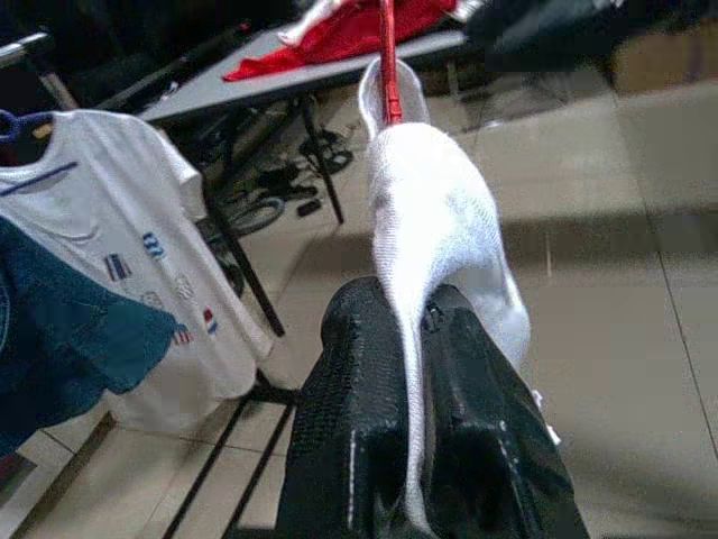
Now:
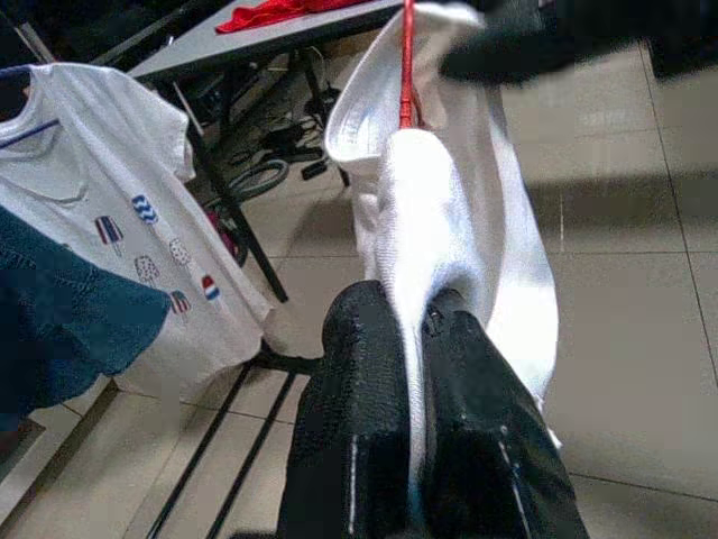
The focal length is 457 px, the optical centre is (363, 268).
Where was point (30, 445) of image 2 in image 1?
[23, 482]
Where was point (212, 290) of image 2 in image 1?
[212, 323]
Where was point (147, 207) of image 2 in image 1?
[155, 243]
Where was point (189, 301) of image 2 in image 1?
[190, 334]
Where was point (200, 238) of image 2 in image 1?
[204, 273]
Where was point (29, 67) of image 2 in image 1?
[53, 114]
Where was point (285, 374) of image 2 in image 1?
[282, 407]
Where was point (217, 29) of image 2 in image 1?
[223, 78]
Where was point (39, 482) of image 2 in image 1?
[31, 517]
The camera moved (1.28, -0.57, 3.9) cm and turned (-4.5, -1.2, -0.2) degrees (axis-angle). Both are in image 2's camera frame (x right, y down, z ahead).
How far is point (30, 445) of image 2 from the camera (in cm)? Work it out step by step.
Match in image 1: (23, 482)
Lens distortion: small
Without the rotation = (23, 482) rotated by (4.5, 1.2, 0.2) degrees = (48, 436)
Disparity in x = 48 - 30 = 18 px
Pixels from centre = 48 - 363 = -315 px
Depth = (focal length · move right - pixels from centre · move ahead) / disparity = (457 · 1.28 - (-315) · 3.9) / 18 = (584.96 - (-1228.5)) / 18 = 1813.46 / 18 = 100.7 cm
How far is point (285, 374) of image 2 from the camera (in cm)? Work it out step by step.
Match in image 1: (282, 407)
Lens distortion: small
Without the rotation = (282, 407) rotated by (4.5, 1.2, 0.2) degrees = (293, 368)
Disparity in x = 293 - 285 = 8 px, too small to triangulate
Estimated depth ≈ 110.2 cm
